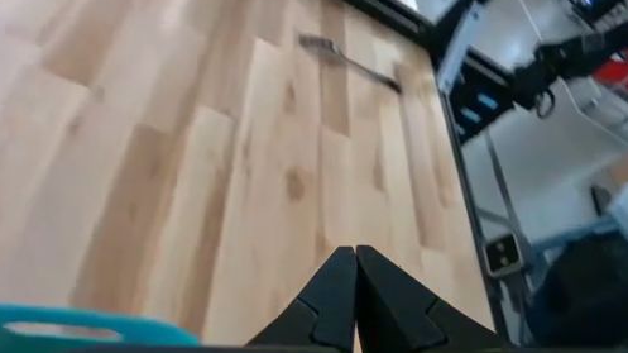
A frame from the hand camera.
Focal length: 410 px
Tell me the distance between pixel (149, 37) and pixel (287, 103).
[1] 7.0 cm
[2] 15.4 cm
2
Camera-to-pixel (149, 37) range?
[1] 41.4 cm
[2] 88.3 cm
1
Where along the depth axis is pixel (439, 272), counting from the camera?
[1] 29.8 cm
[2] 65.1 cm
[3] 44.1 cm
[4] 20.2 cm
3
Need to know if pixel (287, 103) is further from the camera than pixel (8, 347).
[1] No
[2] Yes
2
How much distance separates the camera from pixel (341, 309)?
[1] 3.2 cm
[2] 4.7 cm
[3] 6.8 cm
[4] 2.2 cm
3
Which is closer to the camera if you compare pixel (624, 144) and pixel (488, 65)?
[1] pixel (624, 144)
[2] pixel (488, 65)
2
